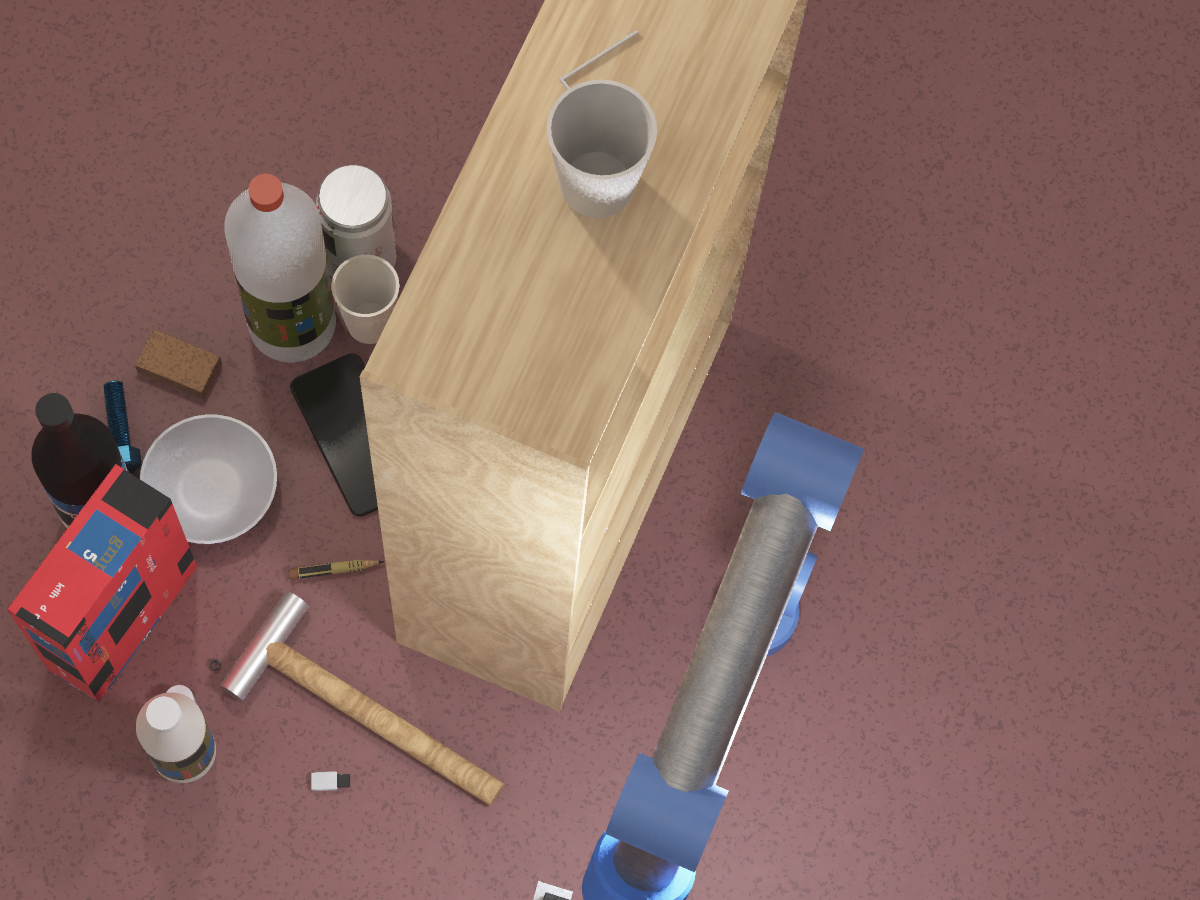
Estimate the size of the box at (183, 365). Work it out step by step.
Real size ≈ 7.6 cm
Opposite edges: (143, 349), (213, 378)
Apparent size = √((213 - 143)² + (378 - 349)²) = 76 px
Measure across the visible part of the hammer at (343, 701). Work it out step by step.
Real size ≈ 27.5 cm
Opposite edges: (253, 638), (490, 805)
Apparent size = √((490 - 253)² + (805 - 638)²) = 290 px
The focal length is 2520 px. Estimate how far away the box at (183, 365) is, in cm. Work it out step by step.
Distance from the camera = focal length × real size / apparent size = 2520 × 7.6 / 76 = 252.0 cm
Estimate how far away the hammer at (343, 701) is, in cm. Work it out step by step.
Distance from the camera = focal length × real size / apparent size = 2520 × 27.5 / 290 = 239.0 cm
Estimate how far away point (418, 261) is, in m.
1.76
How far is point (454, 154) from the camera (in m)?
2.58
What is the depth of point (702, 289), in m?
2.15
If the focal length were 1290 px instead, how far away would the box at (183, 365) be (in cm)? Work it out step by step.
Distance from the camera = focal length × real size / apparent size = 1290 × 7.6 / 76 = 129.0 cm
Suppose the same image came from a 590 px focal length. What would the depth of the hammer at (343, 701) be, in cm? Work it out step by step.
Distance from the camera = focal length × real size / apparent size = 590 × 27.5 / 290 = 55.9 cm
